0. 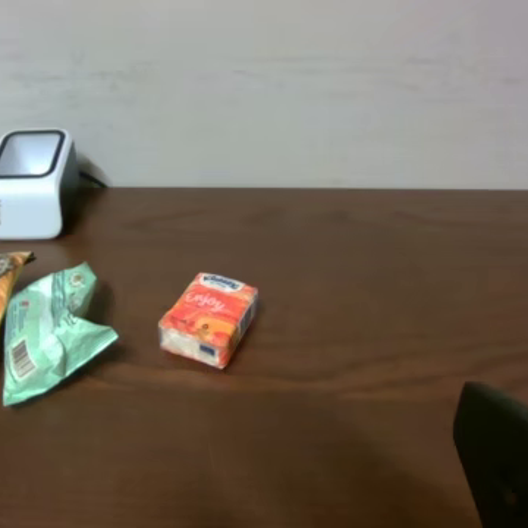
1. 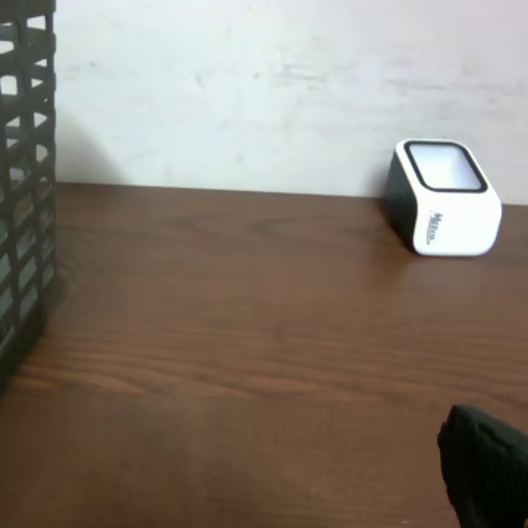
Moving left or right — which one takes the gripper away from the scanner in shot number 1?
left
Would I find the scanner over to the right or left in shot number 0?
left
